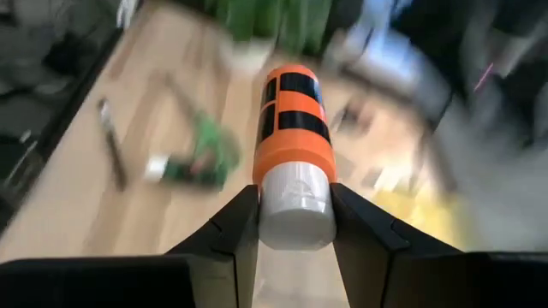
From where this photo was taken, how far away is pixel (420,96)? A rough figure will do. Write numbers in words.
seven hundred ninety-one millimetres
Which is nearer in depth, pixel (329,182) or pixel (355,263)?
pixel (355,263)
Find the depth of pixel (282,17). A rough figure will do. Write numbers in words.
three hundred seventy-five millimetres
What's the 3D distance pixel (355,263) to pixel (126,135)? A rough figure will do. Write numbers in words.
three hundred sixty-seven millimetres
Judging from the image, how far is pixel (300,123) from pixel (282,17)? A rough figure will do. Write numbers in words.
three hundred twelve millimetres
